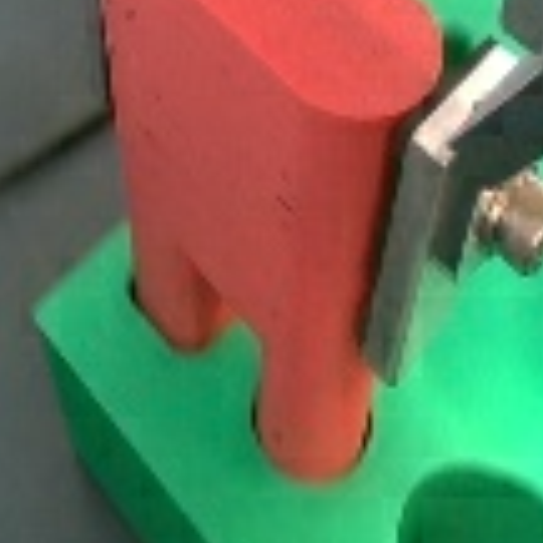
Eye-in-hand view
The picture puts pixel (x=52, y=480) at a depth of 22.5 cm.
The picture puts pixel (x=243, y=274) at a depth of 14.7 cm.
The picture puts pixel (x=268, y=299) at a depth of 14.3 cm.
The picture puts pixel (x=98, y=17) at a depth of 15.6 cm.
The picture puts pixel (x=434, y=12) at a depth of 24.6 cm.
The picture puts pixel (x=439, y=399) at a depth of 18.1 cm.
